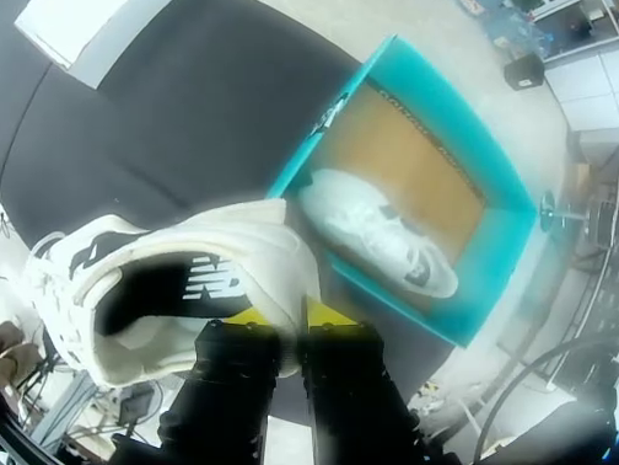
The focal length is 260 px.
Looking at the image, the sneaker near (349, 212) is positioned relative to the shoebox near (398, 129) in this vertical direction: down.
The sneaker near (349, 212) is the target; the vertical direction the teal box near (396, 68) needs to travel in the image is down.
